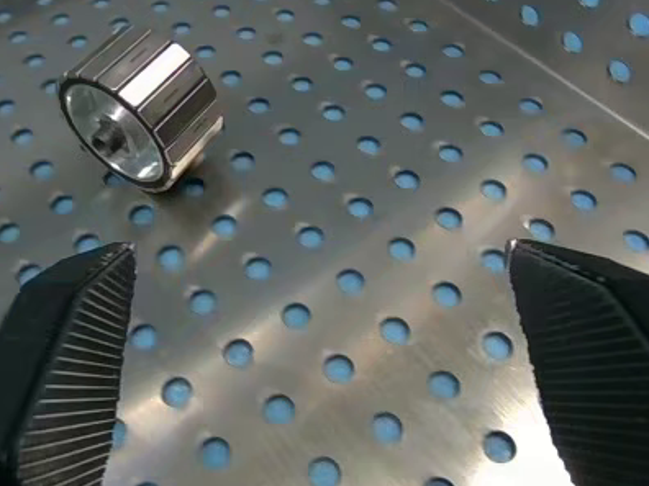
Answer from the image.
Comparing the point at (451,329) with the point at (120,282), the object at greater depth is the point at (451,329).
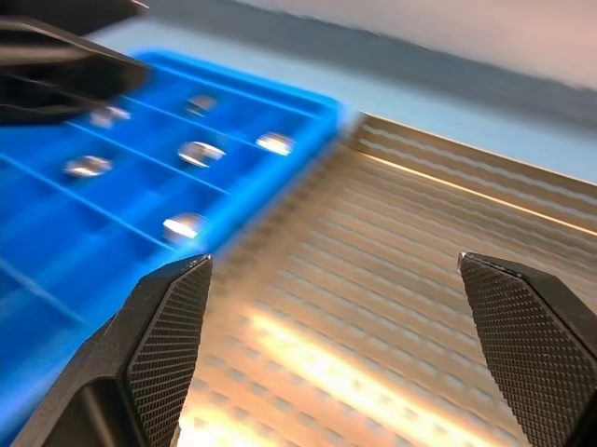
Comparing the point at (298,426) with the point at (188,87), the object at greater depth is the point at (188,87).
